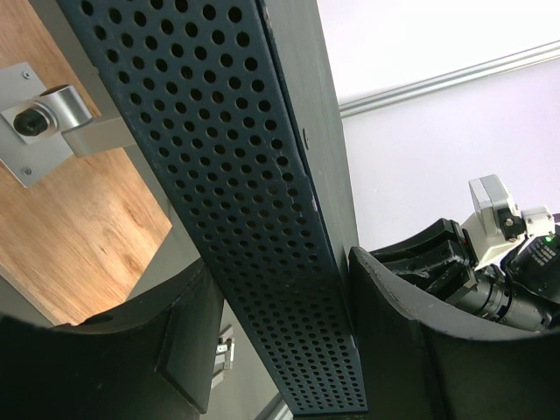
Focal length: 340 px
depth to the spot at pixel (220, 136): 3.4 inches
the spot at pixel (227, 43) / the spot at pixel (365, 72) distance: 35.6 inches
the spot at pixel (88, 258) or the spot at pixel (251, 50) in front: the spot at pixel (251, 50)
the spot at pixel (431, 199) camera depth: 34.6 inches
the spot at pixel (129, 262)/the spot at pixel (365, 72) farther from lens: the spot at pixel (365, 72)
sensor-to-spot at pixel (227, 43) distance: 2.8 inches
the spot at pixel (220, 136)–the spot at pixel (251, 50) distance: 0.9 inches
